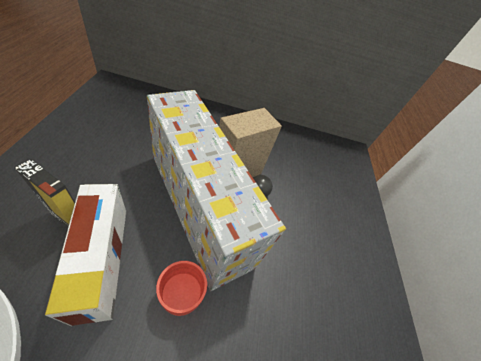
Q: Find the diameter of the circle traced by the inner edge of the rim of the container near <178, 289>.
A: 0.05 m
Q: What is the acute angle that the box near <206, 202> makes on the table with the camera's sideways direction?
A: 61 deg
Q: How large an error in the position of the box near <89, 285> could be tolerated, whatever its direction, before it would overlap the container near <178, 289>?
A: 0.05 m
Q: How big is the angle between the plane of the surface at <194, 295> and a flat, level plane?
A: 1 deg
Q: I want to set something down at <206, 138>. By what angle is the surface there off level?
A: 0 deg
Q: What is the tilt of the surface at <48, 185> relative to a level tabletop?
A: 0 deg
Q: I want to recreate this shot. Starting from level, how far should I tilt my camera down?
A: 50 deg
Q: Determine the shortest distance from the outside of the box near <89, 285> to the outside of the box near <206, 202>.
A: 0.07 m
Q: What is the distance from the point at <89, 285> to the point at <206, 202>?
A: 0.13 m
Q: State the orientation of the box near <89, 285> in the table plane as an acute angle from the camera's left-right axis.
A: 80 deg
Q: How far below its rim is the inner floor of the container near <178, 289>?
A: 0.03 m
